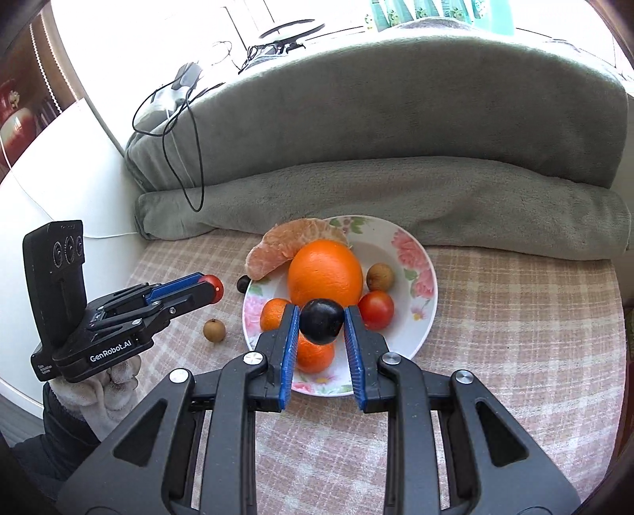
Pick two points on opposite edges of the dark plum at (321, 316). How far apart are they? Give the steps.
Real span: about 2.4 cm
Edges: (310, 341), (330, 299)
Span in the image = sqrt((330 - 310)^2 + (341 - 299)^2) = 47 px
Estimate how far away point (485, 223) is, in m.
0.195
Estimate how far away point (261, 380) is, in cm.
7.1
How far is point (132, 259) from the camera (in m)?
0.457
